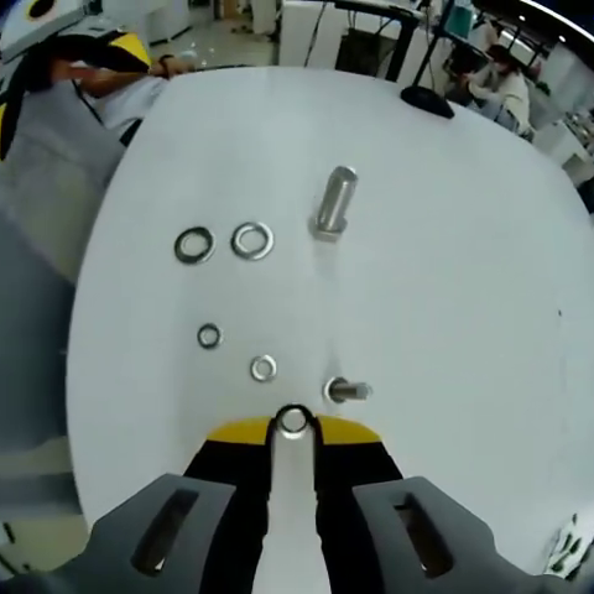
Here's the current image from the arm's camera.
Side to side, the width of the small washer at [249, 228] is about 3.4 cm.
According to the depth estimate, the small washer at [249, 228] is 21.4 cm from the camera.
